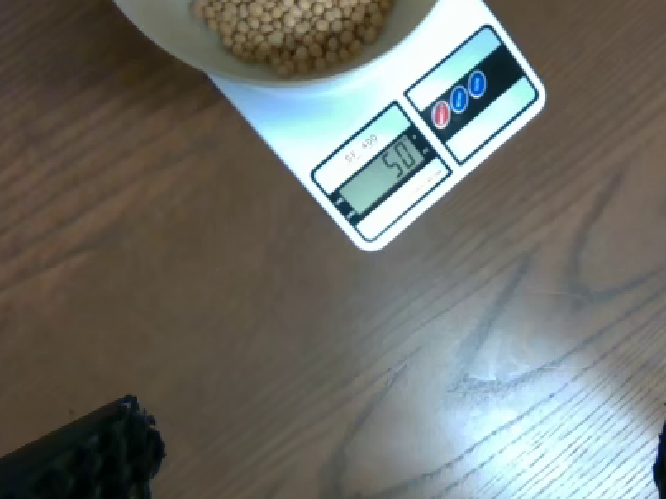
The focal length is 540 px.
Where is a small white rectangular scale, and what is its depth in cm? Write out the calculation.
Location: (380, 139)
Edge pixels: (291, 169), (483, 2)
Span in the image = √((483 − 291)² + (169 − 2)²) = 254 px
True span ≈ 15.1 cm
Distance = focal length × true span / span in the image = 540 × 15.1 / 254 = 32.1 cm
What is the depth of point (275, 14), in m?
0.280
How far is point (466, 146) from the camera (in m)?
0.327
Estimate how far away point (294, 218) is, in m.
0.332
